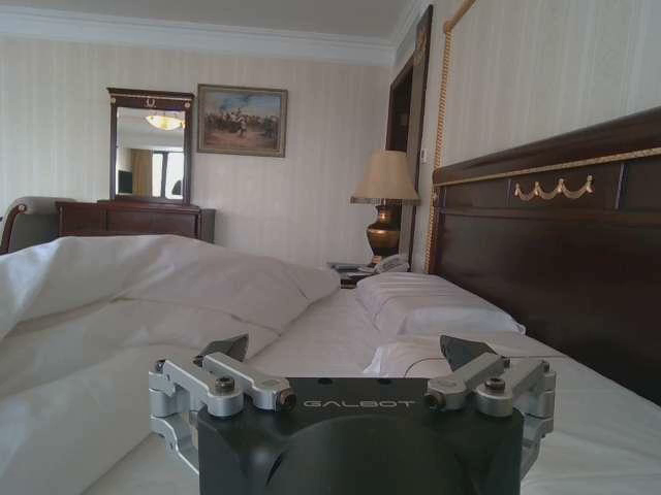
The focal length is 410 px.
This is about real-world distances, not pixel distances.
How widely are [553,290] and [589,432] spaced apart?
0.612 meters

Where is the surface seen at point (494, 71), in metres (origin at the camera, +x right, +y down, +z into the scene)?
(0.670, -0.712, 1.603)

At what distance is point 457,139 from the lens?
196.4cm

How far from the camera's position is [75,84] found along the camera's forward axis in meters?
3.559

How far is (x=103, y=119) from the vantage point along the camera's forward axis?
11.823 feet

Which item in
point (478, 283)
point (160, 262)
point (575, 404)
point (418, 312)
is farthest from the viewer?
point (478, 283)

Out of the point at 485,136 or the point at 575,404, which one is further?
the point at 485,136

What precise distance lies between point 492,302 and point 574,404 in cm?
83.0

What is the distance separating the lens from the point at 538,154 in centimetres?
115.5

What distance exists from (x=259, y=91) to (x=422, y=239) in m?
2.187

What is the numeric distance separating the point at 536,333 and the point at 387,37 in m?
3.234

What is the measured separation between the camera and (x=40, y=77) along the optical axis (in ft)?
11.605

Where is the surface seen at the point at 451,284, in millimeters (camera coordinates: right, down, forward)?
(515, 142, 1658)

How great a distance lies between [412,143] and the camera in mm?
2734

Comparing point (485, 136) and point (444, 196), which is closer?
point (485, 136)

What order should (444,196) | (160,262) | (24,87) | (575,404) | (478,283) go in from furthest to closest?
(24,87)
(444,196)
(478,283)
(160,262)
(575,404)

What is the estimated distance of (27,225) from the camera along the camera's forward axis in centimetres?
305.6

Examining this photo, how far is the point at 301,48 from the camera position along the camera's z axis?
11.913 ft

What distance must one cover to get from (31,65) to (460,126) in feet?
12.300

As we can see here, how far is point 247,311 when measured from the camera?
39.67 inches

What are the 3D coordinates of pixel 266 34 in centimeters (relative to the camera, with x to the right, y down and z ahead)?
(-52.8, -191.9, 357.8)

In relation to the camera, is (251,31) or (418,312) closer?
(418,312)

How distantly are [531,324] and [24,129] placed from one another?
4.282 metres
